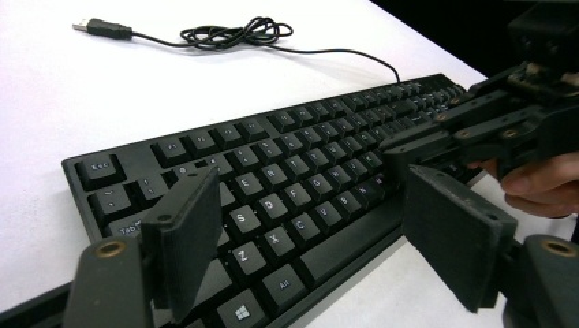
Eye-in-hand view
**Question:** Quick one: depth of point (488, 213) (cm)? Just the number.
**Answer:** 7

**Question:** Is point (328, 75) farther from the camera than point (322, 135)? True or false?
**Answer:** true

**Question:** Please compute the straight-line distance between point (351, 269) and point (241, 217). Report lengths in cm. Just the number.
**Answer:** 7

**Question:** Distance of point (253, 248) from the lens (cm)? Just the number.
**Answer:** 15

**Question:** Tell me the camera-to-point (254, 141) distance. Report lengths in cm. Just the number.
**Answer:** 20

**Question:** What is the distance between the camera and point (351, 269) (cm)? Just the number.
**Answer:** 16

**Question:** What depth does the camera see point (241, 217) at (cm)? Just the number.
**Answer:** 16

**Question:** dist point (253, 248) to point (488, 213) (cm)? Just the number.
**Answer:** 11

